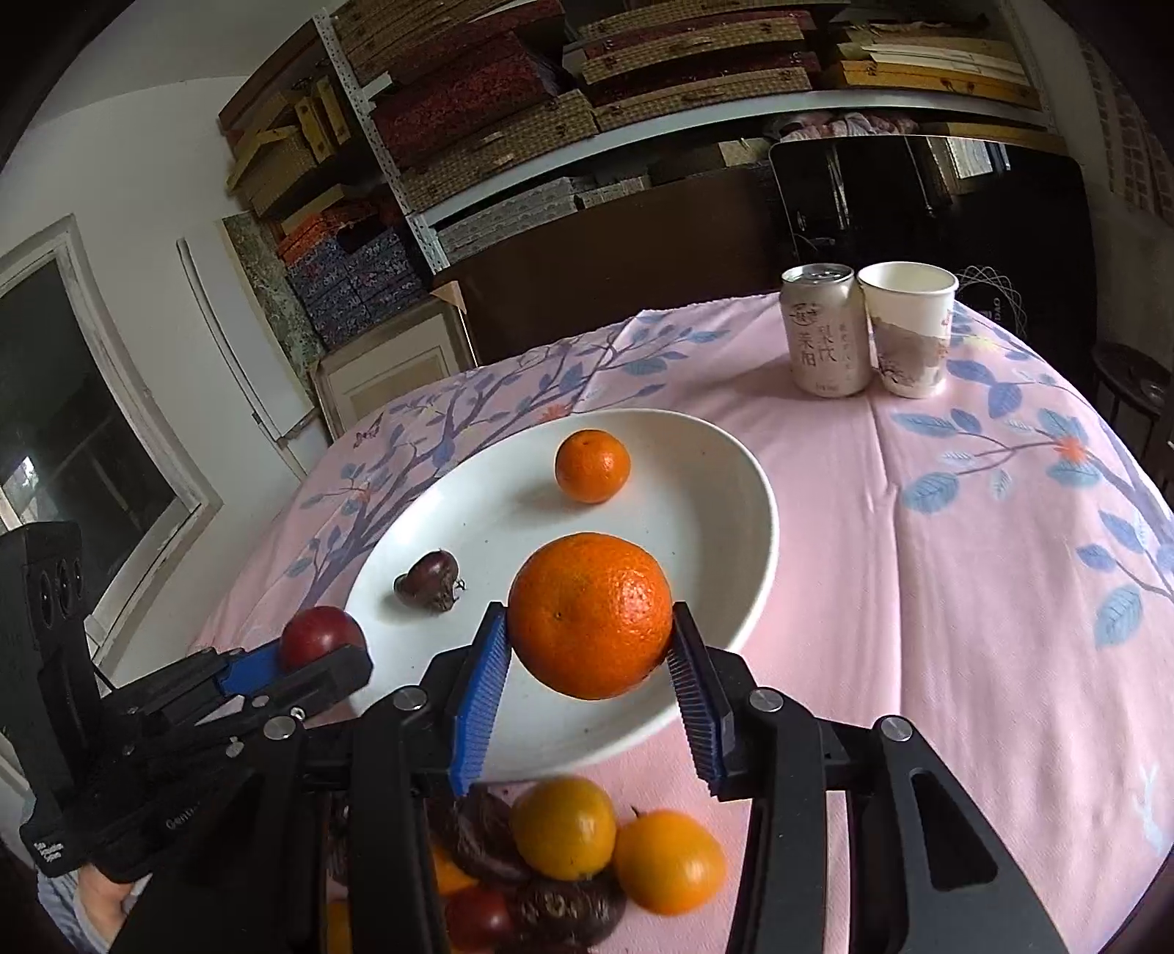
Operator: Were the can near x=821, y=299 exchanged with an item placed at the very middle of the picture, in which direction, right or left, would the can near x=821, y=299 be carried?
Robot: Left.
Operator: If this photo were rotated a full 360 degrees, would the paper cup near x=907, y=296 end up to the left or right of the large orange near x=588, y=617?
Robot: Right.
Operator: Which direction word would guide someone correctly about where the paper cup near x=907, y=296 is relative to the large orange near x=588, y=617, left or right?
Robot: Right.
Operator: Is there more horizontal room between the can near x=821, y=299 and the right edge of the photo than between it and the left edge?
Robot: No.
